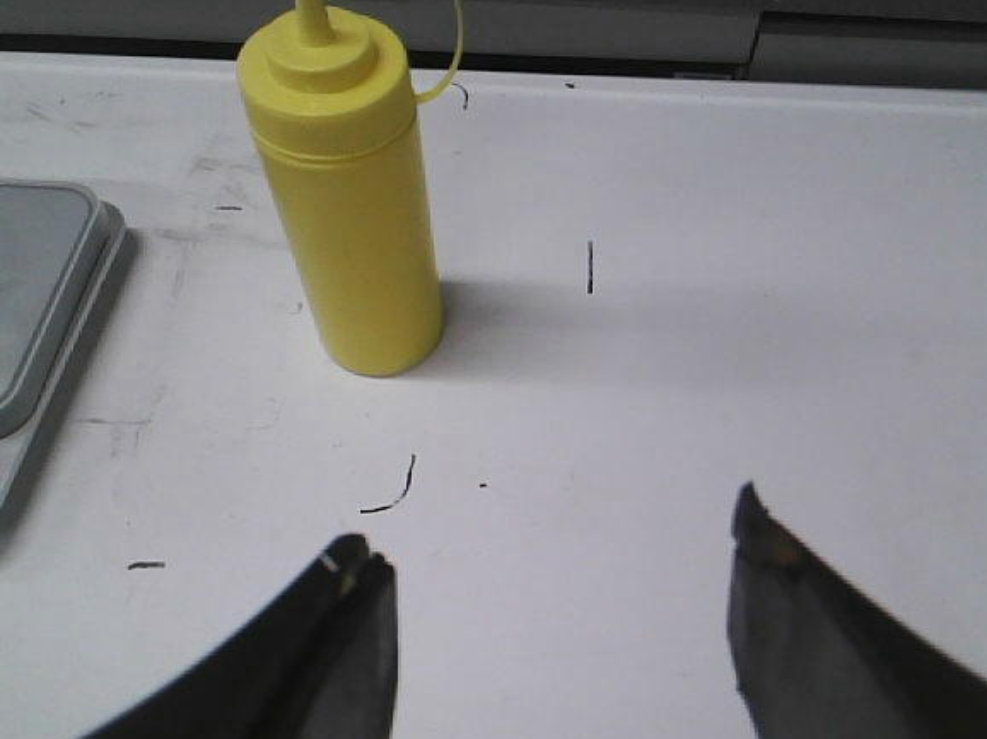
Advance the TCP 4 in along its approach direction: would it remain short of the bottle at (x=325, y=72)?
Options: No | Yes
Yes
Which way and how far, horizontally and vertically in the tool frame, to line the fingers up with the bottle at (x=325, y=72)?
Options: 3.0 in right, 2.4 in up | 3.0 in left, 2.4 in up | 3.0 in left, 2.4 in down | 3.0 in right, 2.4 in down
3.0 in left, 2.4 in up
